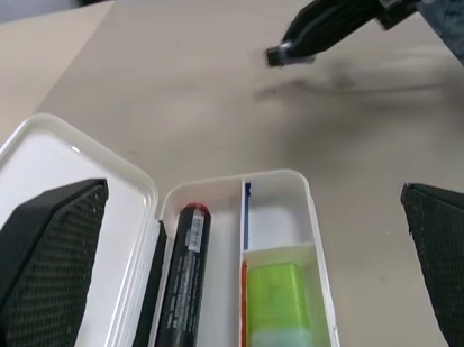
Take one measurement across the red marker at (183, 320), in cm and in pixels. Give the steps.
Physical size ~ 1.7 cm
Endpoints: (160, 316), (198, 323)
Size in pixels = sqrt((198 - 160)**2 + (323 - 316)**2) = 39 px
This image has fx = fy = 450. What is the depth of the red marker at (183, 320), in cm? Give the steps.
Depth = focal length * physical size / size in pixels = 450 * 1.7 / 39 = 19.6 cm
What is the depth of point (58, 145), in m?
0.233
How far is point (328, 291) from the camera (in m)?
0.208
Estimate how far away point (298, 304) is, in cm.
19.8
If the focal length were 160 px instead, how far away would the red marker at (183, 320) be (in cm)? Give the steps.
Depth = focal length * physical size / size in pixels = 160 * 1.7 / 39 = 7.0 cm
